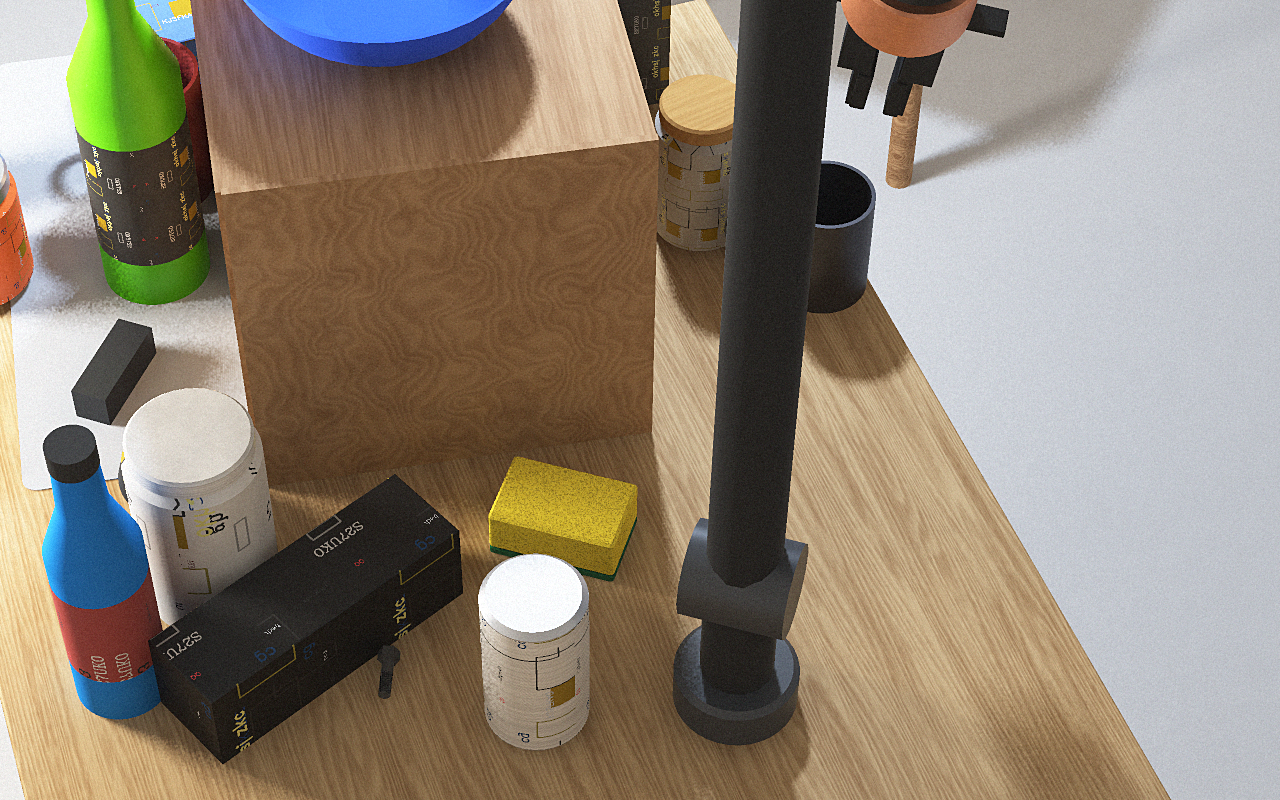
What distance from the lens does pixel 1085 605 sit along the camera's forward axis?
2475 mm

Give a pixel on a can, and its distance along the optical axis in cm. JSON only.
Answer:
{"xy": [535, 651], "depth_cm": 156.0}

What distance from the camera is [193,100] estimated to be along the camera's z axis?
1.892 m

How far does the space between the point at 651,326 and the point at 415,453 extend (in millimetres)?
187

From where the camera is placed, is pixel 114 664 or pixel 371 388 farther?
pixel 371 388

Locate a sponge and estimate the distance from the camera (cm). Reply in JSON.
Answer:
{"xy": [563, 516], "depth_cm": 171.7}

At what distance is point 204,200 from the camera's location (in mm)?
1960

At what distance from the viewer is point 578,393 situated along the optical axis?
177.1 cm

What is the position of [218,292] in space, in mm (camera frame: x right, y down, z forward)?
(-303, -77, 1898)

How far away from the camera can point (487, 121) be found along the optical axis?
5.314 ft

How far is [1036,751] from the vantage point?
164.7cm

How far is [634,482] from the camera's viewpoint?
1787 millimetres

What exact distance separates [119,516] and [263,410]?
193mm

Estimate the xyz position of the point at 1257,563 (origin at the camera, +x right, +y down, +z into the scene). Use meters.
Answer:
(0.588, 0.156, 2.510)

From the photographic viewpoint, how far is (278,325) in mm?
1666

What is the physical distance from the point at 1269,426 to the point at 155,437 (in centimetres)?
137.3

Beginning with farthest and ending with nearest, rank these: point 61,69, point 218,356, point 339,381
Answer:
point 61,69, point 218,356, point 339,381

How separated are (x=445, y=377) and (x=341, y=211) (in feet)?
0.565

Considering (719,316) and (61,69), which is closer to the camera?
(719,316)
